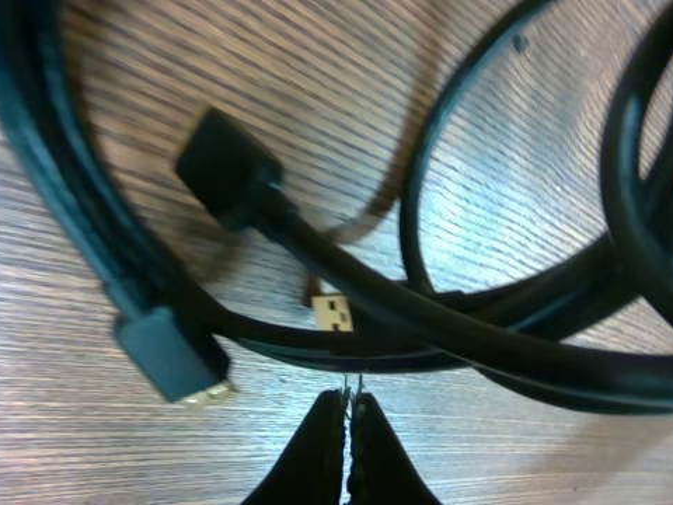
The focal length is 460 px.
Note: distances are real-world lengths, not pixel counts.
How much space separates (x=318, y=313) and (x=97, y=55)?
0.07m

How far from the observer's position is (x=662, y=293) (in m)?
0.06

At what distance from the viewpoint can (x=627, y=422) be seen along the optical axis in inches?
10.55

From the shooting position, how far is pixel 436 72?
11.4 centimetres

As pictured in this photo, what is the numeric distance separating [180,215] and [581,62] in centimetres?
12.3

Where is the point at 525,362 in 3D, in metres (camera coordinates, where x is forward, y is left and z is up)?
(0.060, -0.025, -0.015)

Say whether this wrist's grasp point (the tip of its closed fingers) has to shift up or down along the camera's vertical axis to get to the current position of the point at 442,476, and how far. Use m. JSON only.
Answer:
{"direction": "down", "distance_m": 0.063}

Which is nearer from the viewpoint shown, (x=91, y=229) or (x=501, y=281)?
(x=91, y=229)

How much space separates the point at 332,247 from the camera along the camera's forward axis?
2.99 inches

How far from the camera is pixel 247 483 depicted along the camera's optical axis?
14.2 centimetres

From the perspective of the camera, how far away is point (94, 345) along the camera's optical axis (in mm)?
103

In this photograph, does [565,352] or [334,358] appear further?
[334,358]

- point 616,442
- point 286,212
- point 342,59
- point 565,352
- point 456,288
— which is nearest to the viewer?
point 565,352

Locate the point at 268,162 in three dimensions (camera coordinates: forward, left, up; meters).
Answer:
(0.080, 0.012, 0.016)

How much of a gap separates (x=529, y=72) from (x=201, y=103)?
0.300ft

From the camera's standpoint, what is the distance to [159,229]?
0.325 feet

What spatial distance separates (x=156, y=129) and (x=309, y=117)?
3.3 centimetres

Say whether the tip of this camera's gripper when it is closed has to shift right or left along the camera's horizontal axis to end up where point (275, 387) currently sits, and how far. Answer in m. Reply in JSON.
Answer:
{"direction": "left", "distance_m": 0.020}

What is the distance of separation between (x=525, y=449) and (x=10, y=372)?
214 millimetres

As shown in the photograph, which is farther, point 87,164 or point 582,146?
point 582,146

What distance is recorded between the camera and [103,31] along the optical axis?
81mm

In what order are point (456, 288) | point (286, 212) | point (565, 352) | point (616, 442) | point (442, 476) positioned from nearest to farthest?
point (565, 352), point (286, 212), point (456, 288), point (442, 476), point (616, 442)

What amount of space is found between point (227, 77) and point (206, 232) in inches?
1.32

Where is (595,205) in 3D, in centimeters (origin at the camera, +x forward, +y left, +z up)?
(16.5, -9.6, 1.8)

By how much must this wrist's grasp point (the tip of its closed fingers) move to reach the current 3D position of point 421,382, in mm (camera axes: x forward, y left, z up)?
(65, -28, -12)

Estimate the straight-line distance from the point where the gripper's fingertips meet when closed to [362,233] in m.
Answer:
0.05

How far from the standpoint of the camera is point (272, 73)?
0.10 meters
